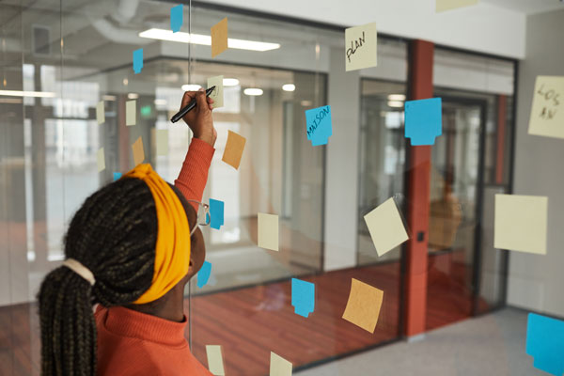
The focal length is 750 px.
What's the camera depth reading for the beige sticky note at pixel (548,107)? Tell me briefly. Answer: That's 94.6 centimetres.
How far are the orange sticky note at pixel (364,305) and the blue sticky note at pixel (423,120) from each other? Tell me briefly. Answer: About 31.3 centimetres, straight-line.
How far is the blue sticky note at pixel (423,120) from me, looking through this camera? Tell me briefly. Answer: I'd estimate 109.3 centimetres.
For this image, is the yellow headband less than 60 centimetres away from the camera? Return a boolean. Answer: False
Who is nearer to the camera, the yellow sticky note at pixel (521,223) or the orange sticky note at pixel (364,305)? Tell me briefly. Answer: It looks like the yellow sticky note is nearer.
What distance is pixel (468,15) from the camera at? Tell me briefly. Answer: Somewhere near 108.4 centimetres.
